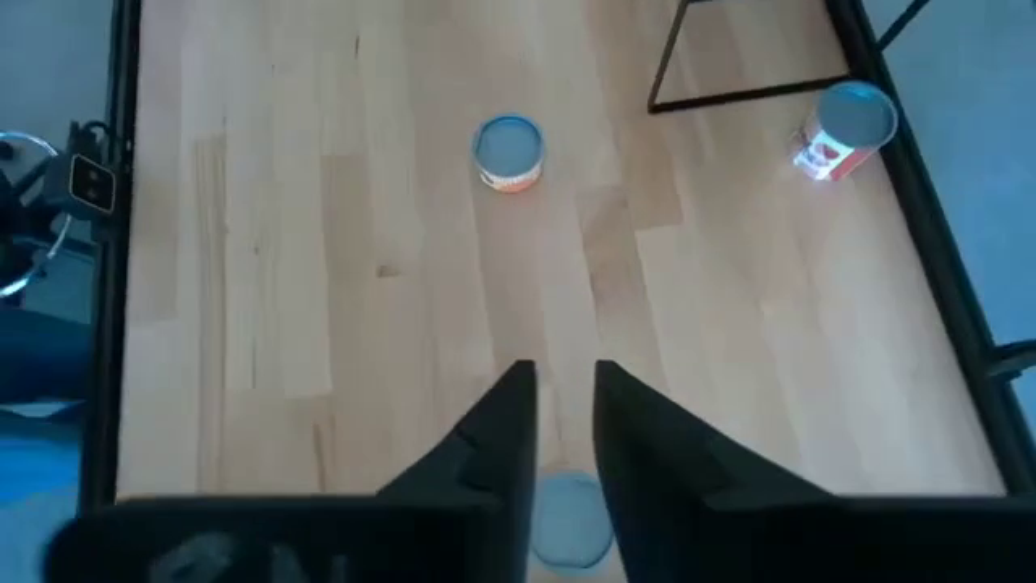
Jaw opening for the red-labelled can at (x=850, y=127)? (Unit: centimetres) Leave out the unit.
5.9

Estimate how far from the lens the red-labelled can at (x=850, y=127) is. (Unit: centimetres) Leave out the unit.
42.9

